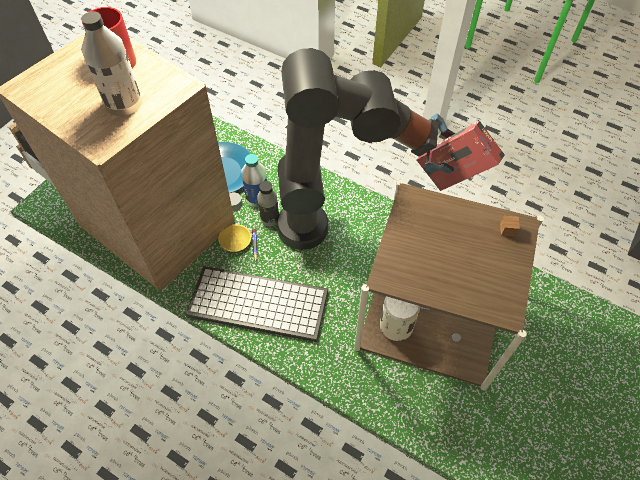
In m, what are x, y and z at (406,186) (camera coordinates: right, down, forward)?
(0.172, -0.107, 1.150)

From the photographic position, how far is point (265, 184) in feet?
4.398

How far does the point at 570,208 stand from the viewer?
7.583ft

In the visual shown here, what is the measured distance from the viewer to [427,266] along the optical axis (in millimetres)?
1050

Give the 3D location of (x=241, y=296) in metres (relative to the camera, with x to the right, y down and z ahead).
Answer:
(-0.178, 0.128, 1.310)

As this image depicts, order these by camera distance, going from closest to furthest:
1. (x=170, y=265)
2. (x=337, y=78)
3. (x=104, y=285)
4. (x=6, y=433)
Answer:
1. (x=337, y=78)
2. (x=170, y=265)
3. (x=6, y=433)
4. (x=104, y=285)

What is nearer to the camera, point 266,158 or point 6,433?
point 266,158

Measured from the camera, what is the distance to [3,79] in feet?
8.031

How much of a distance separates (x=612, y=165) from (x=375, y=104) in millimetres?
1756

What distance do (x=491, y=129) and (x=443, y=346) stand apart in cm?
155.8

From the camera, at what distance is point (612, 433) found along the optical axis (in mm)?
1160

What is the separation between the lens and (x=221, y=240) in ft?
4.586

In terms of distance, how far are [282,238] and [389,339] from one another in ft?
1.158

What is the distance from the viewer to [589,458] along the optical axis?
113.4cm

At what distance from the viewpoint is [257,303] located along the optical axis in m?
1.300

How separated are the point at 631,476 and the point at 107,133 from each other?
1171 millimetres

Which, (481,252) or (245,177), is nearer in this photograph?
(481,252)
